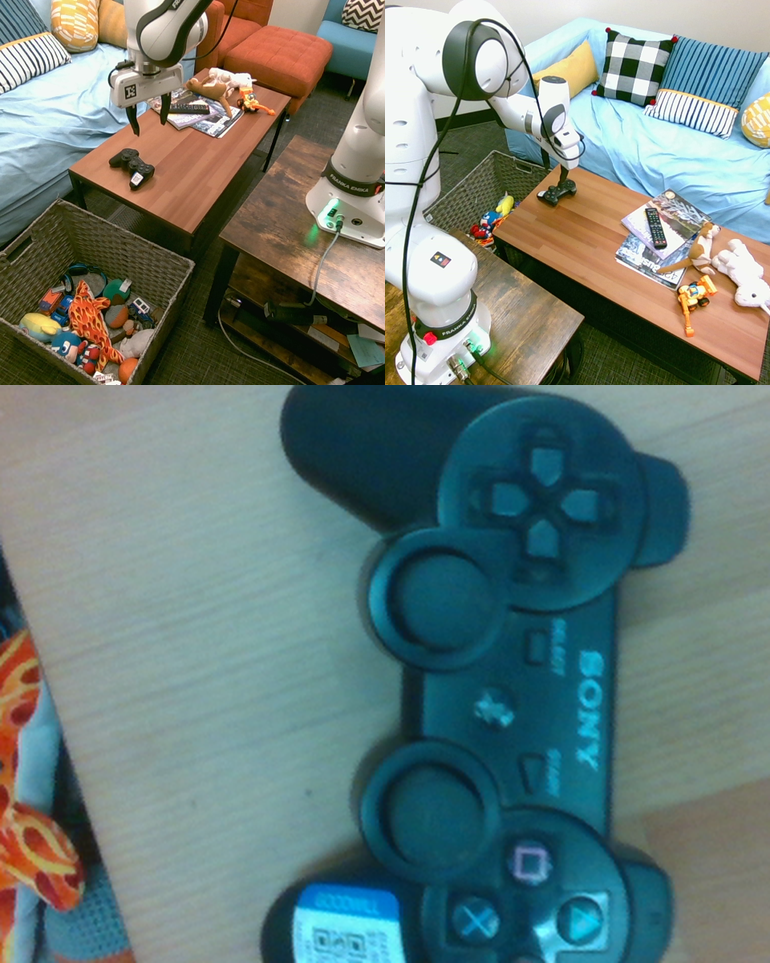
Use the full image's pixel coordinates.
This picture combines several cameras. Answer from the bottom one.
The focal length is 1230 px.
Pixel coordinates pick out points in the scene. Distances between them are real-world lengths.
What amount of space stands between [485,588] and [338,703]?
6.0 cm

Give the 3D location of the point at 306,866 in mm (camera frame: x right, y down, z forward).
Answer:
(-17, 43, 276)

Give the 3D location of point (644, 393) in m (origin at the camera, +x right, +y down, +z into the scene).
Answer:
(0.056, -0.060, 0.261)

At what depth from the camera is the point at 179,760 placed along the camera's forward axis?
276 millimetres

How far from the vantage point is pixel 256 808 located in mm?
276

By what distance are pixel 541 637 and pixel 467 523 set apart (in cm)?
2.7

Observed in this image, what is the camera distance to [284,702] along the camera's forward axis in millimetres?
273

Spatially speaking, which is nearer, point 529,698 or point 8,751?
point 529,698

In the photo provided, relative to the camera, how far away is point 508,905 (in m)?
0.240

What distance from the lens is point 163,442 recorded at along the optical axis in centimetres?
27.0

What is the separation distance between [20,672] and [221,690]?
1.303ft

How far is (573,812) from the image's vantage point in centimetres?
24.1

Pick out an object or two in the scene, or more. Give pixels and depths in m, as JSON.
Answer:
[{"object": "gamepad", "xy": [483, 714], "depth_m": 0.236}]

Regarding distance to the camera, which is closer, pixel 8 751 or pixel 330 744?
pixel 330 744

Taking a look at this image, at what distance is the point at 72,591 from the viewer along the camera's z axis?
274mm

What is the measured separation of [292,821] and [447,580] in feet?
0.258

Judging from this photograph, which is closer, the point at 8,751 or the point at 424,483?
the point at 424,483

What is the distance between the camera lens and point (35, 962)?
0.731 m
